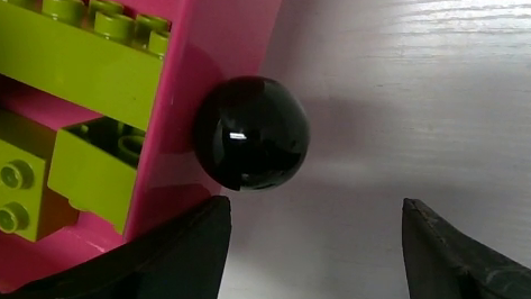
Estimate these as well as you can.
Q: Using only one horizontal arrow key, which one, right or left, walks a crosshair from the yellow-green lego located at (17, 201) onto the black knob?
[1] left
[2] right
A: 2
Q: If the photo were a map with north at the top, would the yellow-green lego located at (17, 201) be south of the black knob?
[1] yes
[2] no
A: 1
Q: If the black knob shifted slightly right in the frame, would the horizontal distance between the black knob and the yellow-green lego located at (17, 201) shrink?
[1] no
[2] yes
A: 1
